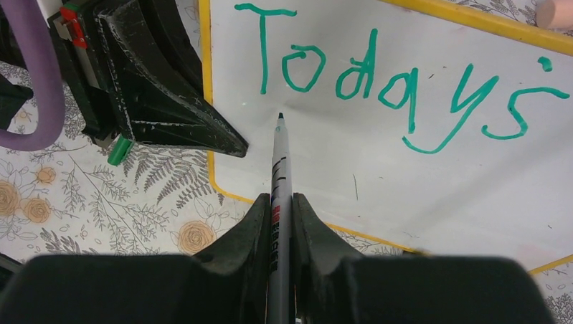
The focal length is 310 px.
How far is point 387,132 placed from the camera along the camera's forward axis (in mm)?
190

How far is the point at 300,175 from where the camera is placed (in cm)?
24.3

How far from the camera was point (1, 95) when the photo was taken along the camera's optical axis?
0.20 m

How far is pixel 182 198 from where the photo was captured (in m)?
0.32

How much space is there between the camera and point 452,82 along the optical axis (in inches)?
6.12

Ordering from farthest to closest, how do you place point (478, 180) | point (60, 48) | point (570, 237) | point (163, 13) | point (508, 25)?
1. point (570, 237)
2. point (478, 180)
3. point (163, 13)
4. point (60, 48)
5. point (508, 25)

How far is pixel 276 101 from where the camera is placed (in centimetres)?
19.1

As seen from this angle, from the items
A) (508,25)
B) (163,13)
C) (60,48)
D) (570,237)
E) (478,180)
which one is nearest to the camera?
(508,25)

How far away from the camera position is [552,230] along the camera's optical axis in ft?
0.76

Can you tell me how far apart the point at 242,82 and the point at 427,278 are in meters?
0.17

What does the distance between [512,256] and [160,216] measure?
0.33 m

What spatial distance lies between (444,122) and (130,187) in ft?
0.97

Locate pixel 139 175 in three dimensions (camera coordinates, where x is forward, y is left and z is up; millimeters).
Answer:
(320, 153, -14)

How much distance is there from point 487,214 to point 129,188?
32.7 cm

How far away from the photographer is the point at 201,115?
0.20 meters

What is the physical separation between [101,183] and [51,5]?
0.716ft

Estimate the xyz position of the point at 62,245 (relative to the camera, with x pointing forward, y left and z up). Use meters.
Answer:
(0.326, 0.240, -0.090)

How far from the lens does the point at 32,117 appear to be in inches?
12.59

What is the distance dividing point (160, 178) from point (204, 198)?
5.1 cm

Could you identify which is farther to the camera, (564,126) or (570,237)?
(570,237)

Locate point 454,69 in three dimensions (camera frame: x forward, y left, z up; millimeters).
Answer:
(150, -81, 45)

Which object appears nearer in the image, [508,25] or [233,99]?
[508,25]
